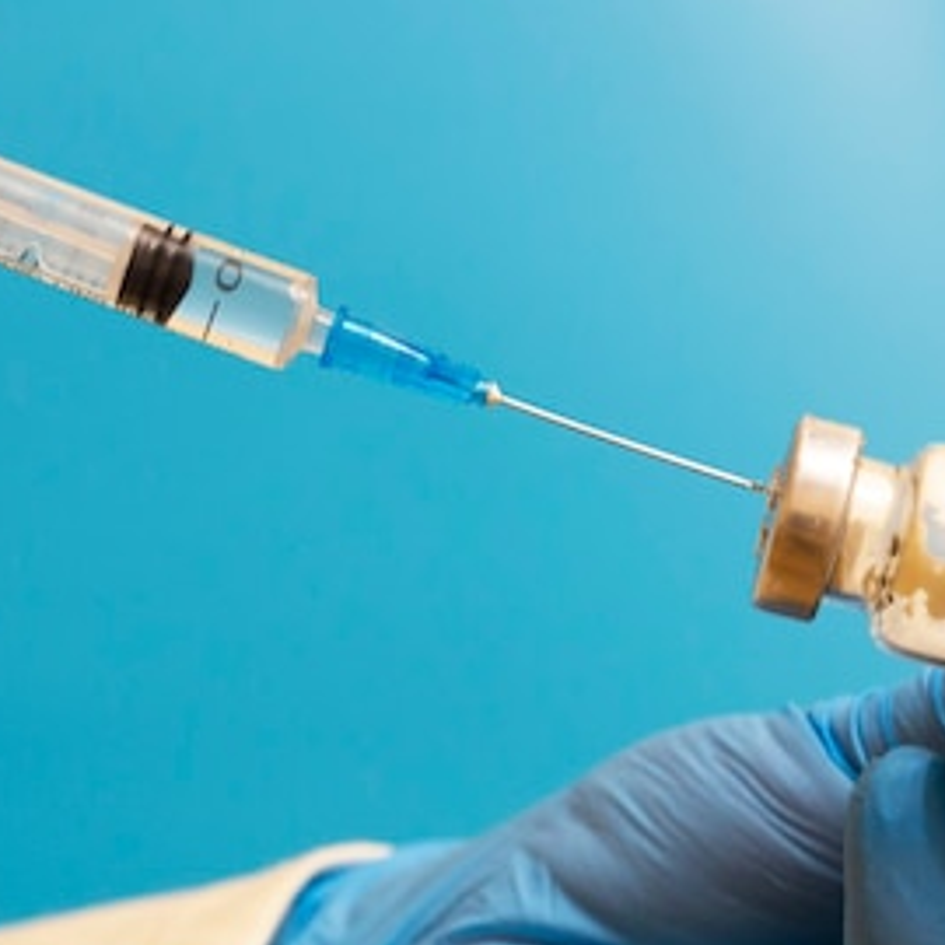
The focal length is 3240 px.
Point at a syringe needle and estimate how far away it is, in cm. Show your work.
Location: (624, 442)
Edge pixels: (484, 393), (768, 491)
Span in the image = √((768 − 484)² + (491 − 393)²) = 300 px
True span ≈ 3.1 cm
Depth = focal length × true span / span in the image = 3240 × 3.1 / 300 = 33.5 cm
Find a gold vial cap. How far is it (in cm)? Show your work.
Location: (806, 519)
Edge pixels: (782, 614), (827, 421)
Span in the image = √((827 − 782)² + (614 − 421)²) = 198 px
True span ≈ 1.9 cm
Depth = focal length × true span / span in the image = 3240 × 1.9 / 198 = 31.1 cm
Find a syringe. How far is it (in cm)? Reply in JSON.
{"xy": [92, 250], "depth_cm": 36.0}
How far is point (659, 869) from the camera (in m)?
0.384
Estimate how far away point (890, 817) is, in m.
0.310
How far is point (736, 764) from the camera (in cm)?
38.0
